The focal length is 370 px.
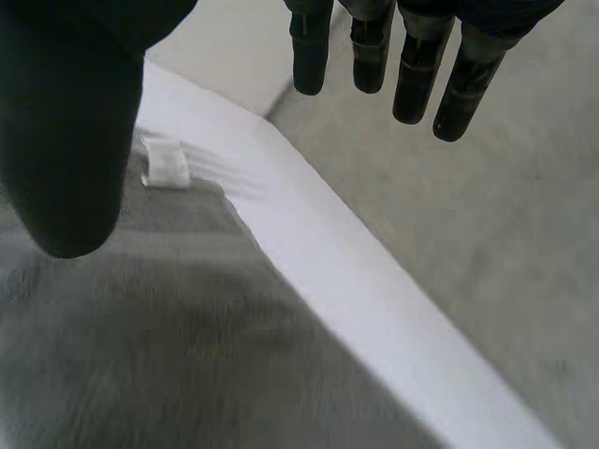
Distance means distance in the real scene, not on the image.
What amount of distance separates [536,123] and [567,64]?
3.74 inches

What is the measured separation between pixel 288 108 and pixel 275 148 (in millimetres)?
194

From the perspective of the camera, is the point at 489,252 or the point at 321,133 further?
the point at 321,133

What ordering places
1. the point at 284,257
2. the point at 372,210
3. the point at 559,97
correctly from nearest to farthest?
the point at 284,257
the point at 559,97
the point at 372,210

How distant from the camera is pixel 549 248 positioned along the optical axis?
54.4cm

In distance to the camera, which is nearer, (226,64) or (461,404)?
(461,404)

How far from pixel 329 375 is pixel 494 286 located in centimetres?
40.2

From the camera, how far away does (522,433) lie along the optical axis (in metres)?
0.456

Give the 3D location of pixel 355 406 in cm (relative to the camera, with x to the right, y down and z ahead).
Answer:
(4.7, 14.8, 29.2)

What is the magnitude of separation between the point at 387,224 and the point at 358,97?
28.4cm

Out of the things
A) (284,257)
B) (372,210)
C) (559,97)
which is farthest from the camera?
(372,210)

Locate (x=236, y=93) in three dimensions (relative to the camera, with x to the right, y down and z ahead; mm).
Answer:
(-135, -290, 830)

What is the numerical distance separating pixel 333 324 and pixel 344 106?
56.8cm

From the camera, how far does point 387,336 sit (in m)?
0.420

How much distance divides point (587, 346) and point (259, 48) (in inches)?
30.73

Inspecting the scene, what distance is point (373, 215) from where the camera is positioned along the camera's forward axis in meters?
0.726

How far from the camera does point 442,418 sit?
0.358 m

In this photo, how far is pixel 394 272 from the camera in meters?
0.624

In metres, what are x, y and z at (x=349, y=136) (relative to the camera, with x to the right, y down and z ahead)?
(0.114, -0.182, 0.787)

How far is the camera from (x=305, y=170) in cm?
76.9

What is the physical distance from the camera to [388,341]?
1.349 ft

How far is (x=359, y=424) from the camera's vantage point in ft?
0.920
